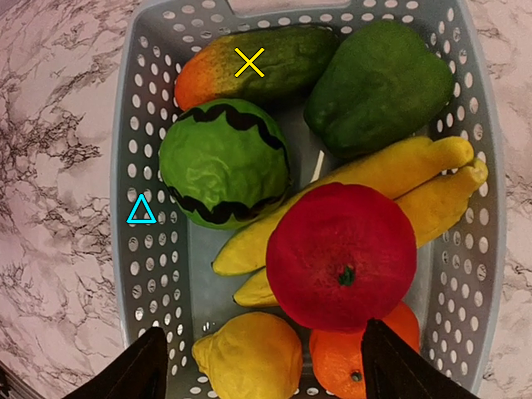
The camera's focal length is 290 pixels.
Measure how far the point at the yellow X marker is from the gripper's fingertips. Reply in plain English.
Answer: Straight-line range from the fingertips to the point at the yellow X marker: 152mm.
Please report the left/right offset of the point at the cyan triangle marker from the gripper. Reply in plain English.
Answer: The lateral offset of the point at the cyan triangle marker from the gripper fingertips is 74mm left.
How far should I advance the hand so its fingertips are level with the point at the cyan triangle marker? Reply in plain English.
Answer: For the fingertips to be even with the point at the cyan triangle marker, the arm must advance 89mm.
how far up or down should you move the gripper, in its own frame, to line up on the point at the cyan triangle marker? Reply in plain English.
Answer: The gripper-frame vertical offset from the gripper line to the point at the cyan triangle marker comes out to 7mm up.
